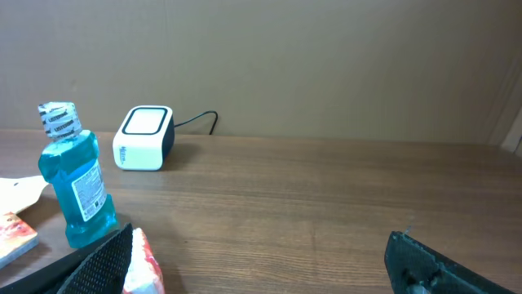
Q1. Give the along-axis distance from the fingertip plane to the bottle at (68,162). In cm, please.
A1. Around 16.9 cm

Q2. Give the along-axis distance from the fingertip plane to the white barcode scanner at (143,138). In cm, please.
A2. Around 36.2 cm

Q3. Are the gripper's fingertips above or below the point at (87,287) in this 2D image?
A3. Above

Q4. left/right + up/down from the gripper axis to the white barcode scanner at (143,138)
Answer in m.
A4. Left: 0.207 m / down: 0.112 m

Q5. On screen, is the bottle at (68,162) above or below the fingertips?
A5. Above

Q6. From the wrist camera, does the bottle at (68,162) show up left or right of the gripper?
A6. Left

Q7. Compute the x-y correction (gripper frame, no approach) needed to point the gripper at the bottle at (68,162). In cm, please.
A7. Left: 20.0 cm / down: 5.9 cm

